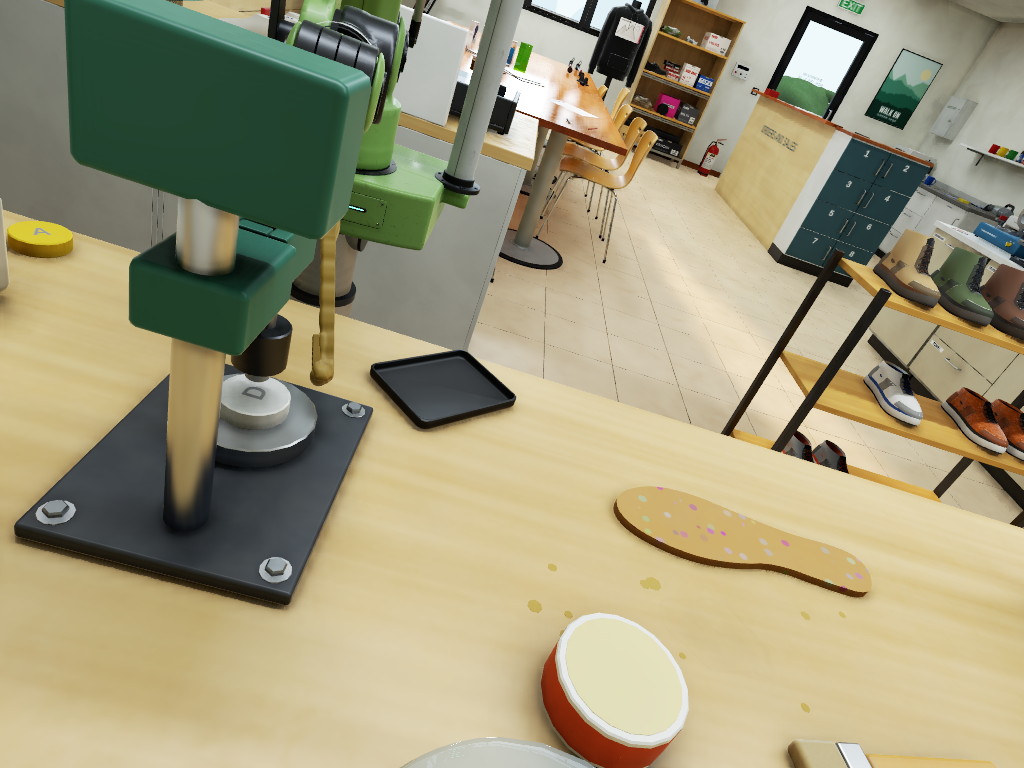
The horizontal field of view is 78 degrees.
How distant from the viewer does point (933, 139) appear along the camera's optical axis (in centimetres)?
833.8

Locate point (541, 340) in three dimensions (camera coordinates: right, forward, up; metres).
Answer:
(0.135, 2.909, 0.199)

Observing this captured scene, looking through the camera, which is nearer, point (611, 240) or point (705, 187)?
point (611, 240)

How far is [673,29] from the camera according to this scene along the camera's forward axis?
25.124ft

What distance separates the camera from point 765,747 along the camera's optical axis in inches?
17.09

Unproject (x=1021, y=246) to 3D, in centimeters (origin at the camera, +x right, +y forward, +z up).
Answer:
(293.9, 366.4, 79.3)

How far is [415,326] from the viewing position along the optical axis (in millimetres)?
2036

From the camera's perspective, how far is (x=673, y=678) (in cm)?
41.3

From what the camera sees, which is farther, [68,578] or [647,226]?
[647,226]

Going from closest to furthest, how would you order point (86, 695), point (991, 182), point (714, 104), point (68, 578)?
point (86, 695)
point (68, 578)
point (991, 182)
point (714, 104)

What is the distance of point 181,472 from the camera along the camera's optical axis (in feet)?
1.269

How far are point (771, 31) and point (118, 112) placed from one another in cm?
943.6

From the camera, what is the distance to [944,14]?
7761 millimetres

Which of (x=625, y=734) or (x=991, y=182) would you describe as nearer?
(x=625, y=734)

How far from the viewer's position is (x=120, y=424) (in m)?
0.473

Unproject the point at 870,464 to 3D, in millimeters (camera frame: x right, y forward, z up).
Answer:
(1656, 2934, -372)

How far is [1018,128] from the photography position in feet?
22.932

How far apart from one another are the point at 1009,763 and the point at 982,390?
361.5 centimetres

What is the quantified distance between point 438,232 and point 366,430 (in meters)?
1.388

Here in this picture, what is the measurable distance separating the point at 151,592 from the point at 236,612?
0.169 ft

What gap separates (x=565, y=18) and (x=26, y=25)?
7.572m

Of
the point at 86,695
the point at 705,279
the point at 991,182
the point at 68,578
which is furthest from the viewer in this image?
the point at 991,182

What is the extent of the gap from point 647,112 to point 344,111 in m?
9.125
